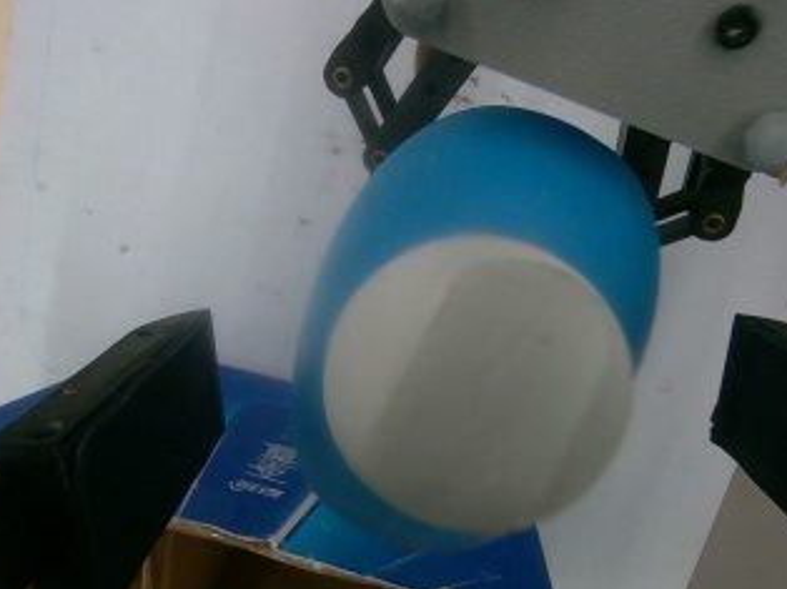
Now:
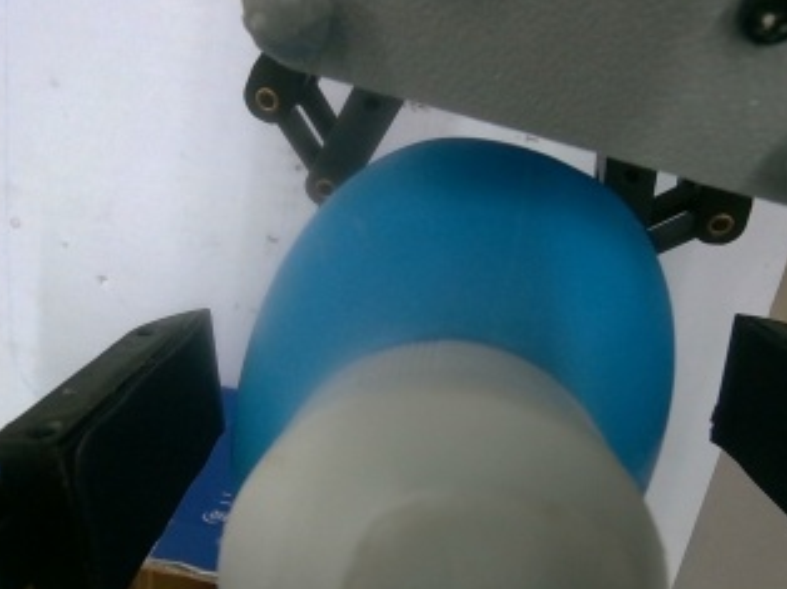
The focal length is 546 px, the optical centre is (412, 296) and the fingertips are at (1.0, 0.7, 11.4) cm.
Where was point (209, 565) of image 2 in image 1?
[236, 529]
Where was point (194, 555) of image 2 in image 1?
[221, 518]
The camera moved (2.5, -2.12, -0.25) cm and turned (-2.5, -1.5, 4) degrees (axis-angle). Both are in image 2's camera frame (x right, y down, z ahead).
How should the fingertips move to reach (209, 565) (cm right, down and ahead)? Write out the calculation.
Match in image 1: (236, 529)
Lens distortion: small
Corrected for the turn = (236, 529) rotated by (2.5, 1.5, -4) degrees = (270, 511)
Parallax in x = 270 - 209 = 61 px
Pixels from centre = 270 - 412 = -142 px
Depth = (focal length * move right - pixels from centre * move ahead) / parallax = (546 * 2.5 - (-142) * (-0.25)) / 61 = (1365 - 35.5) / 61 = 1329.5 / 61 = 21.8 cm
Right of the camera = (x - centre x) * depth / focal length = (209 - 412) * 21.8 / 546 = -8.1 cm
Down from the camera = (y - centre y) * depth / focal length = (565 - 296) * 21.8 / 546 = 10.7 cm
From the fingertips = (right, down, depth) - fingertips = (-8.1, 10.7, 21.8) - (1.0, 0.7, 11.4) = (-9.1, 10.0, 10.4) cm
Between the fingers? no
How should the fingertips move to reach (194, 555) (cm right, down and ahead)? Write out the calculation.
Match in image 1: (221, 518)
Lens distortion: small
Corrected for the turn = (221, 518) rotated by (2.5, 1.5, -4) degrees = (255, 501)
Parallax in x = 255 - 194 = 61 px
Pixels from centre = 255 - 412 = -157 px
Depth = (focal length * move right - pixels from centre * move ahead) / parallax = (546 * 2.5 - (-157) * (-0.25)) / 61 = (1365 - 39.25) / 61 = 1325.75 / 61 = 21.7 cm
Right of the camera = (x - centre x) * depth / focal length = (194 - 412) * 21.7 / 546 = -8.7 cm
Down from the camera = (y - centre y) * depth / focal length = (555 - 296) * 21.7 / 546 = 10.3 cm
From the fingertips = (right, down, depth) - fingertips = (-8.7, 10.3, 21.7) - (1.0, 0.7, 11.4) = (-9.7, 9.6, 10.3) cm
Between the fingers? no
